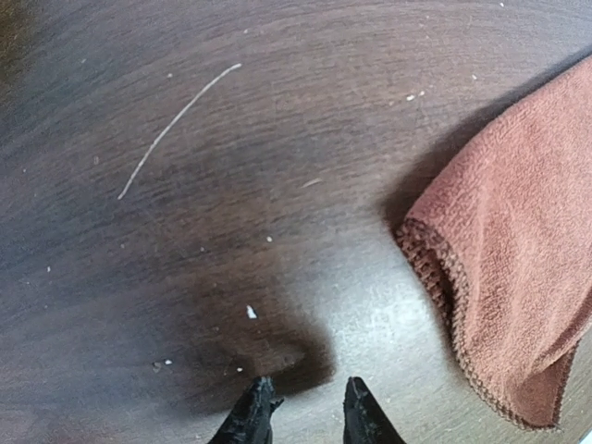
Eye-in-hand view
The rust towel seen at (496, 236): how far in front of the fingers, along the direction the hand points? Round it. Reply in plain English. Approximately 3 centimetres.
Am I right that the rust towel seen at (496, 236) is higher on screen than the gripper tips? Yes.
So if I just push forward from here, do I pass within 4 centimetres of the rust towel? No.
